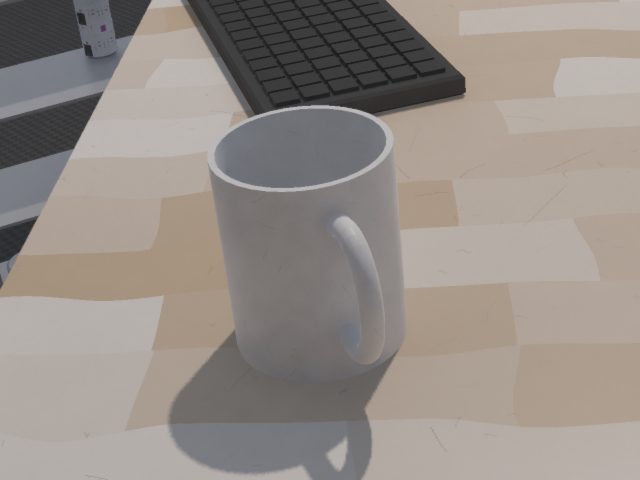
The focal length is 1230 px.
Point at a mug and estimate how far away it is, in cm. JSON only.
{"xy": [308, 240], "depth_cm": 50.1}
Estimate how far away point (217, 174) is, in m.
0.51
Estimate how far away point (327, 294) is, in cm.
51.6
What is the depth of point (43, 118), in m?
2.61
